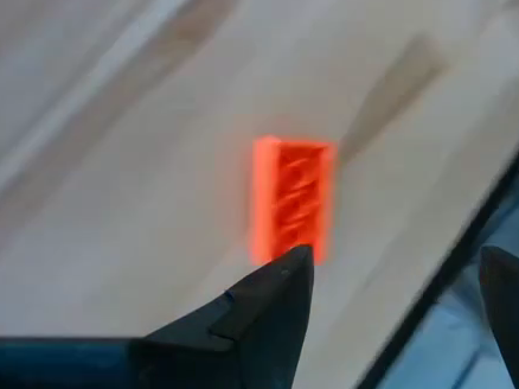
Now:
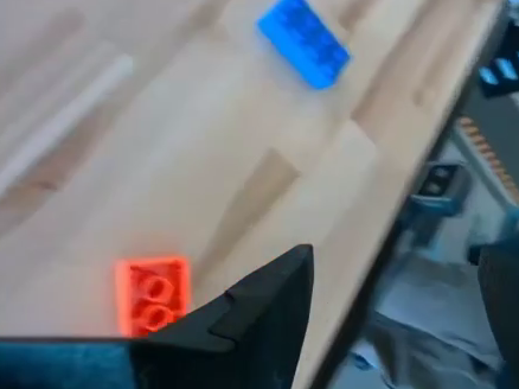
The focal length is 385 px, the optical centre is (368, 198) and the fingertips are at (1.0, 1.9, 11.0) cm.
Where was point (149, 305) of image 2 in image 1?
[287, 193]
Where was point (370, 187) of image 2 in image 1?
[510, 97]
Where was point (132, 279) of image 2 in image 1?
[275, 160]
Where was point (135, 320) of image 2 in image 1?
[275, 205]
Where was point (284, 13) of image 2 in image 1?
out of view
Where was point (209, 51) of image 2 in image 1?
out of view
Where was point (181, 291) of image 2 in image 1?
[322, 179]
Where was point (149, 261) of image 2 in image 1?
[294, 142]
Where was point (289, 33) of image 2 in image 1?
out of view
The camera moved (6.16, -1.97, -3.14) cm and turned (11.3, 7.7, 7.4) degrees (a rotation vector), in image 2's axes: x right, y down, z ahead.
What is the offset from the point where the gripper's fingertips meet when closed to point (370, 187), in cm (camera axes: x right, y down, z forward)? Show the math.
Match in image 1: (510, 97)
Lens distortion: small
Corrected for the turn = (510, 97) rotated by (-11.3, -7.7, -7.4) degrees = (442, 164)
Shift in x = 442 - 370 = 72 px
Pixels from centre = 442 - 368 = 74 px
Depth = (focal length * move right - pixels from centre * move ahead) / shift = (385 * 6.16 - 74 * (-3.14)) / 72 = (2371.6 - (-232.36)) / 72 = 2603.96 / 72 = 36.2 cm
Right of the camera: about 0.1 cm
Down from the camera: about -0.9 cm
From the fingertips = (right, down, depth) - fingertips = (0.1, -0.9, 36.2) - (1.0, 1.9, 11.0) = (-0.9, -2.8, 25.2) cm
Between the fingers? no
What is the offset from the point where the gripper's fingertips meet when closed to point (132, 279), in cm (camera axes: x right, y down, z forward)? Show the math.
Match in image 1: (275, 160)
Lens distortion: small
Corrected for the turn = (275, 160) rotated by (-11.3, -7.7, -7.4) degrees = (218, 252)
Shift in x = 218 - 132 = 86 px
Pixels from centre = 218 - 368 = -150 px
Depth = (focal length * move right - pixels from centre * move ahead) / shift = (385 * 6.16 - (-150) * (-3.14)) / 86 = (2371.6 - 471) / 86 = 1900.6 / 86 = 22.1 cm
Right of the camera: about -13.8 cm
Down from the camera: about 4.7 cm
From the fingertips = (right, down, depth) - fingertips = (-13.8, 4.7, 22.1) - (1.0, 1.9, 11.0) = (-14.8, 2.8, 11.1) cm
Between the fingers? no
